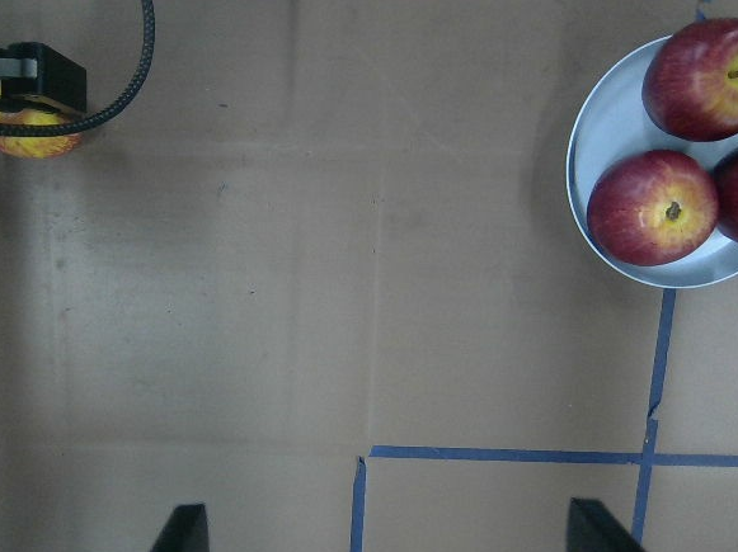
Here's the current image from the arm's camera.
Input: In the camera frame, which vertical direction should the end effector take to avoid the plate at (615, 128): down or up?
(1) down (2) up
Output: 1
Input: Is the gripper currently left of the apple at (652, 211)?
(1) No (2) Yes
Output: 2
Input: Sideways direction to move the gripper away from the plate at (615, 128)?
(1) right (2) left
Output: 2
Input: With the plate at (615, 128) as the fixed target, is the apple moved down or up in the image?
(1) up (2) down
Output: 1
